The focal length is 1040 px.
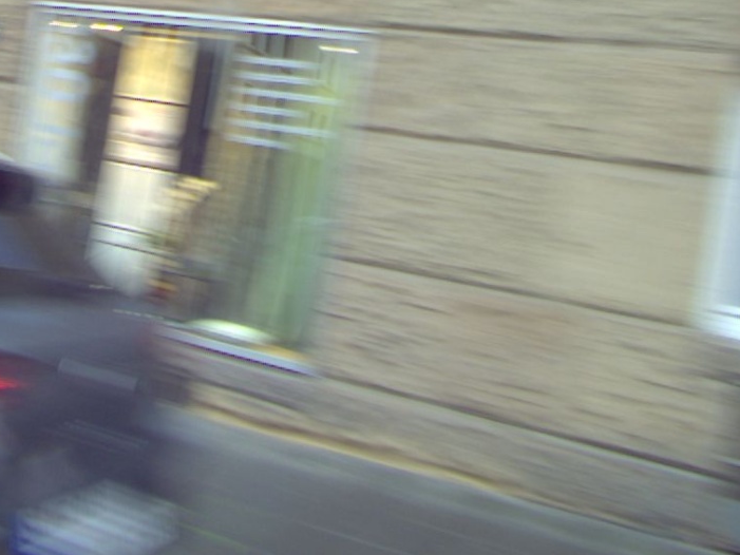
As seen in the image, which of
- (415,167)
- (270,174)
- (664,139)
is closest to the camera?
(664,139)

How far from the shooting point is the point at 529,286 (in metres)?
6.13

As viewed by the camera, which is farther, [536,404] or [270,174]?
[270,174]

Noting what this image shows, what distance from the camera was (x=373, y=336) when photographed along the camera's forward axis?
637 cm

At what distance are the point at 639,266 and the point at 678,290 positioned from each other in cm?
22

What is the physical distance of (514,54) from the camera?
242 inches

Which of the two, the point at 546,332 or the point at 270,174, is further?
the point at 270,174

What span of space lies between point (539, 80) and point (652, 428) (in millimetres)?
1870

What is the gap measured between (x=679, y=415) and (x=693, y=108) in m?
1.53

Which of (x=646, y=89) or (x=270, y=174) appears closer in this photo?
(x=646, y=89)

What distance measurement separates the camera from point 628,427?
19.7 feet

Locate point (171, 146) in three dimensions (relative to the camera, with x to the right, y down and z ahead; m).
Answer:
(-1.42, -0.91, 7.43)

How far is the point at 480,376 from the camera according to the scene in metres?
6.19

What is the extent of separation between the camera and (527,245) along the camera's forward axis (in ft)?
20.1

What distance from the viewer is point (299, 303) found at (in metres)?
7.06

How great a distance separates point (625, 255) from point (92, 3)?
12.4ft

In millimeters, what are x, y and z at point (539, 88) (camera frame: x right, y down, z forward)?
(918, -1023, 6083)

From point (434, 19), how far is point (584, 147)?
1.11m

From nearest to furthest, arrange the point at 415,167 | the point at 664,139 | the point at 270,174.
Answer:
the point at 664,139 < the point at 415,167 < the point at 270,174

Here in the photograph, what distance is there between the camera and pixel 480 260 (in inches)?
244

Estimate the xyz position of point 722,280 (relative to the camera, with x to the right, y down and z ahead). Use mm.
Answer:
(1783, -13, 6015)

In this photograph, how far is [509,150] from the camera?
6171 millimetres

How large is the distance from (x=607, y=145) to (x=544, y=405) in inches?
55.2
